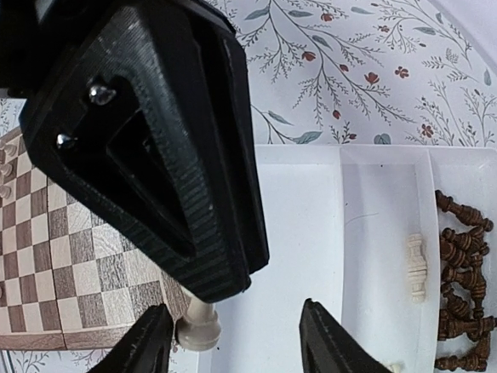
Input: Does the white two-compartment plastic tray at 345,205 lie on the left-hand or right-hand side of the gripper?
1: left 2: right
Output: 2
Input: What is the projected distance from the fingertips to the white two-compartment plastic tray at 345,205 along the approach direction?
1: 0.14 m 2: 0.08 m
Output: 1
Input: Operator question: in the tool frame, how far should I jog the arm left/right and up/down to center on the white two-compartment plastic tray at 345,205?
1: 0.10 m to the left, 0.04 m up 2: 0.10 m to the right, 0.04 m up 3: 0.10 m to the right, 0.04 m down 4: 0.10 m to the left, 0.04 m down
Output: 3
